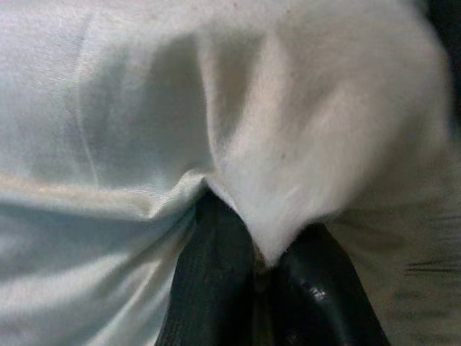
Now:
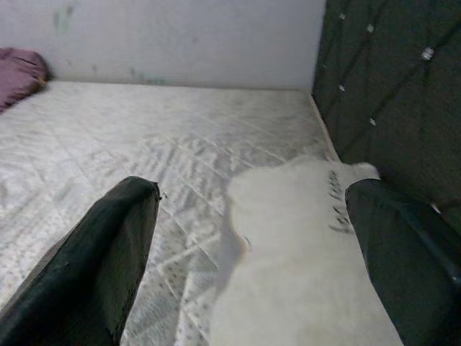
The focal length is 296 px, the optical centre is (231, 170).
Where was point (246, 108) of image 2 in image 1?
out of view
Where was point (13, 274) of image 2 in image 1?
out of view
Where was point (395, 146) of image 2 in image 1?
out of view
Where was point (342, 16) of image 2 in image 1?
out of view
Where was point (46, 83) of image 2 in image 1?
out of view
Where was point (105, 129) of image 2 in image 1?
out of view
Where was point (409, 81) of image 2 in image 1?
out of view
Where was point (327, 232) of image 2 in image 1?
out of view
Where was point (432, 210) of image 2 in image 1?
on the gripper
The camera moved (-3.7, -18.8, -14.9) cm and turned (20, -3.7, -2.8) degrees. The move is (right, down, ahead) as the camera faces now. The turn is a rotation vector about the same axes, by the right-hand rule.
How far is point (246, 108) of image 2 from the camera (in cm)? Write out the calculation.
In image 1: out of view, so can't triangulate
Estimated depth ≈ 111.6 cm
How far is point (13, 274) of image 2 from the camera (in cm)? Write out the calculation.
In image 1: out of view, so can't triangulate
Estimated depth ≈ 52.1 cm
